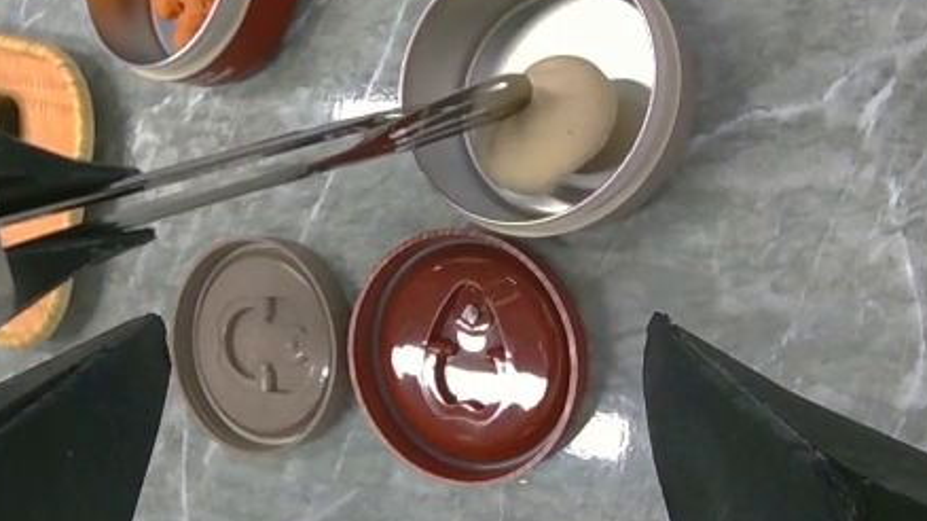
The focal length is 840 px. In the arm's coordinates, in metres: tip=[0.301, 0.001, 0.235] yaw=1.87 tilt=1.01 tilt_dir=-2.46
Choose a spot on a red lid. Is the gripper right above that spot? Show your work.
Red lid: pixel (468, 350)
Where the gripper would land: (703, 290)
Error right in the image ≈ -0.105 m
Error up in the image ≈ -0.029 m
Image right, in the arm's axes = (cos(yaw), sin(yaw)) = (cos(1.87), sin(1.87)) = (-0.295, 0.956)
Image up, in the arm's axes = (-sin(yaw), cos(yaw)) = (-0.956, -0.295)
Move = error right * image right + error up * image up = -0.105 * (-0.295, 0.956) + (-0.029) * (-0.956, -0.295) = (0.059, -0.092) m
New position = tip + move = (0.301, 0.001) + (0.059, -0.092) = (0.360, -0.091) m
Distance to move = sqrt(0.059^2 + (-0.092)^2) = 0.109 m
Lined up (within 0.02 m)? 0.109 >= 0.02, so no
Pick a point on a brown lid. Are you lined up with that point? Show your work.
Brown lid: pixel (261, 312)
Where the gripper would land: (703, 290)
Error right in the image ≈ -0.232 m
Error up in the image ≈ -0.015 m
Image right, in the arm's axes = (cos(yaw), sin(yaw)) = (cos(1.87), sin(1.87)) = (-0.295, 0.956)
Image up, in the arm's axes = (-sin(yaw), cos(yaw)) = (-0.956, -0.295)
Move = error right * image right + error up * image up = -0.232 * (-0.295, 0.956) + (-0.015) * (-0.956, -0.295) = (0.083, -0.217) m
New position = tip + move = (0.301, 0.001) + (0.083, -0.217) = (0.384, -0.216) m
Distance to move = sqrt(0.083^2 + (-0.217)^2) = 0.232 m
Lined up (within 0.02 m)? 0.232 >= 0.02, so no
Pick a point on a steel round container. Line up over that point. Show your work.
Steel round container: pixel (242, 28)
Where the gripper would land: (703, 290)
Error right in the image ≈ -0.215 m
Error up in the image ≈ 0.129 m
Image right, in the arm's axes = (cos(yaw), sin(yaw)) = (cos(1.87), sin(1.87)) = (-0.295, 0.956)
Image up, in the arm's axes = (-sin(yaw), cos(yaw)) = (-0.956, -0.295)
Move = error right * image right + error up * image up = -0.215 * (-0.295, 0.956) + 0.129 * (-0.956, -0.295) = (-0.060, -0.244) m
New position = tip + move = (0.301, 0.001) + (-0.060, -0.244) = (0.241, -0.243) m
Distance to move = sqrt((-0.060)^2 + (-0.244)^2) = 0.251 m
Already lined up (within 0.02 m)? 0.251 >= 0.02, so no
